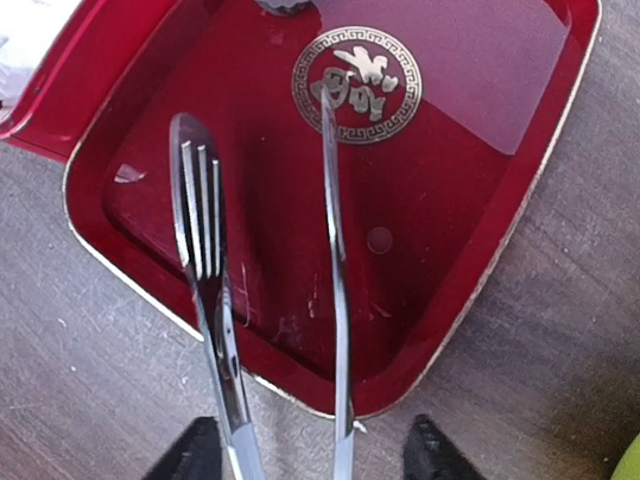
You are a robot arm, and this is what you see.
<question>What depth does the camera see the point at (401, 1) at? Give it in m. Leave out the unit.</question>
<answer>0.162</answer>
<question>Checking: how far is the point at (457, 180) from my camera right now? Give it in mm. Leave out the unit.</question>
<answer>157</answer>
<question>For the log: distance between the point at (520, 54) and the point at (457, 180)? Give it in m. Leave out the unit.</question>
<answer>0.072</answer>
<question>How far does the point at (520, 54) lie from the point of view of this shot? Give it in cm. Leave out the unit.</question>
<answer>15.8</answer>
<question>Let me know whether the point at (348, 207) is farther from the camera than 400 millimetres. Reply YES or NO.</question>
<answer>NO.</answer>
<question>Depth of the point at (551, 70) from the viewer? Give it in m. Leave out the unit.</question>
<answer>0.156</answer>
